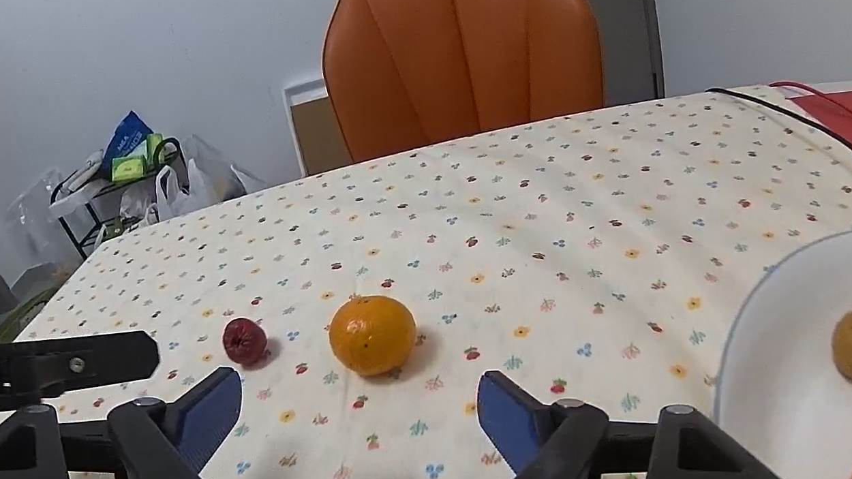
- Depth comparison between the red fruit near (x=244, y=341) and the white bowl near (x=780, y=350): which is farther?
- The red fruit is more distant.
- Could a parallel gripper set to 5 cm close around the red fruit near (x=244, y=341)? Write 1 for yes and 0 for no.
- 1
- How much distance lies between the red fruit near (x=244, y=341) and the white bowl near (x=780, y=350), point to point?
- It's about 0.257 m.
